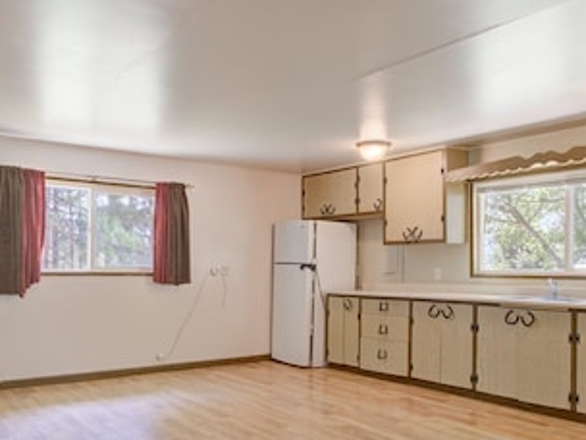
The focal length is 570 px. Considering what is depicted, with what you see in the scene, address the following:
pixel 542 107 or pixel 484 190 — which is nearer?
pixel 542 107

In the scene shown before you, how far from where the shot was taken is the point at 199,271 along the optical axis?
6422 millimetres

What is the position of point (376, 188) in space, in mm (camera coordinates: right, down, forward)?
(909, -324, 6214)

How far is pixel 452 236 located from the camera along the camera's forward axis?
5531mm

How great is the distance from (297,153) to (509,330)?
2.73 metres

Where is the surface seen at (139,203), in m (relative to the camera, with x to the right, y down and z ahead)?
(-1.66, -0.16, 6.14)

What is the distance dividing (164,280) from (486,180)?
11.3 feet

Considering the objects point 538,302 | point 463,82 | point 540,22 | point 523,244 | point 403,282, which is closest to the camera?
point 540,22

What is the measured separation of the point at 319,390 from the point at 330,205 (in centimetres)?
238

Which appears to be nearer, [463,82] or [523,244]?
[463,82]

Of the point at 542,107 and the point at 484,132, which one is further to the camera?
the point at 484,132

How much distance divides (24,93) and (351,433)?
10.8 feet

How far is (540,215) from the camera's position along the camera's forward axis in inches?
205

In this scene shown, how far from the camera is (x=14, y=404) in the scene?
461 centimetres

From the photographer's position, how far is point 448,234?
5.49 meters

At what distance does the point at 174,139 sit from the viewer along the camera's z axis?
5410 mm

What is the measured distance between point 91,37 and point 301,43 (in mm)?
1089

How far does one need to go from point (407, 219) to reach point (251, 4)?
140 inches

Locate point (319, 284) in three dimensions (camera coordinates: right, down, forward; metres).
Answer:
(0.30, 0.76, 6.49)

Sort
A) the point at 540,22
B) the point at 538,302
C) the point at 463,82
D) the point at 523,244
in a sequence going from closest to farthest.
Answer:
the point at 540,22, the point at 463,82, the point at 538,302, the point at 523,244

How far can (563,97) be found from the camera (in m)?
4.03

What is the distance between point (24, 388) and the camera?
517cm

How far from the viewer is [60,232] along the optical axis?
18.4ft
